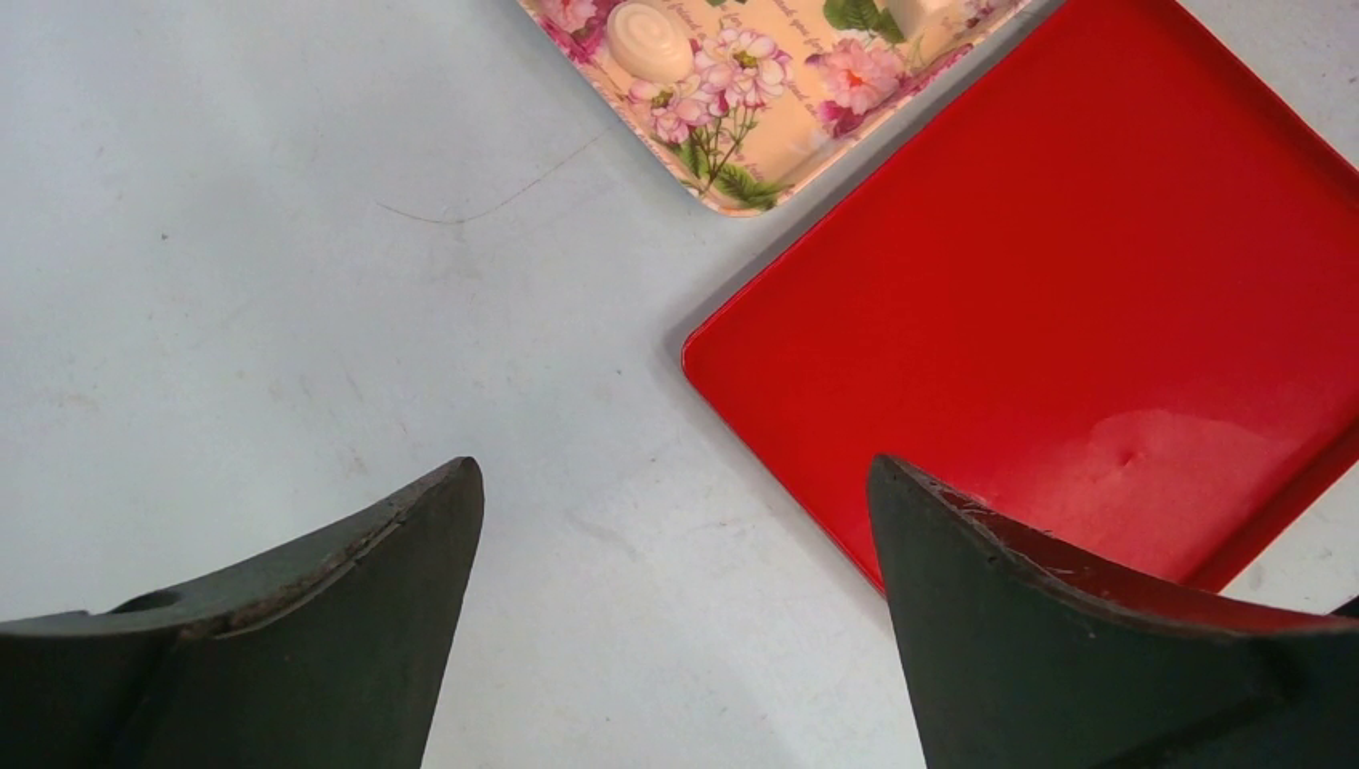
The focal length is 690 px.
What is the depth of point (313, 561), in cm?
8.8
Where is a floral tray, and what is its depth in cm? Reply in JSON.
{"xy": [808, 64], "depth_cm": 28.4}
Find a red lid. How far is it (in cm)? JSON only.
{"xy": [1055, 321], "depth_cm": 27.0}
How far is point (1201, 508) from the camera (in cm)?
26.2
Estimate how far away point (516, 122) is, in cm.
28.8
